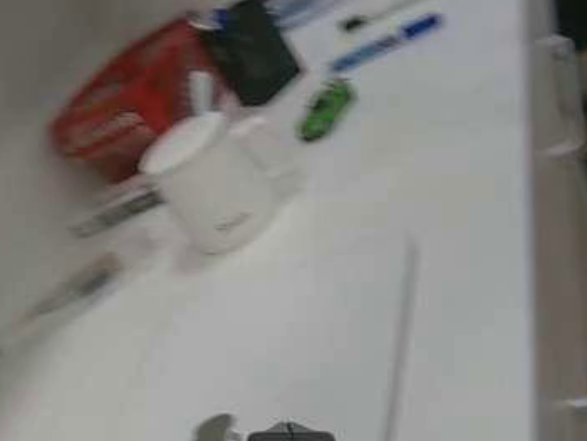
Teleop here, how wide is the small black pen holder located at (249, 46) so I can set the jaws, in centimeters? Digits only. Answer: 9.0
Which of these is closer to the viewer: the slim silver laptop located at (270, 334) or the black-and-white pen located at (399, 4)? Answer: slim silver laptop
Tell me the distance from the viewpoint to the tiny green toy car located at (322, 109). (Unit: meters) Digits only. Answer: 0.667
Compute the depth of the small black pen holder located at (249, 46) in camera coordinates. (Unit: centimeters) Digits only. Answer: 77.9
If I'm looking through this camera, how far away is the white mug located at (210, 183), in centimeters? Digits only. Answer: 54.5
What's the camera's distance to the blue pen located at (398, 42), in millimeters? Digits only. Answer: 725
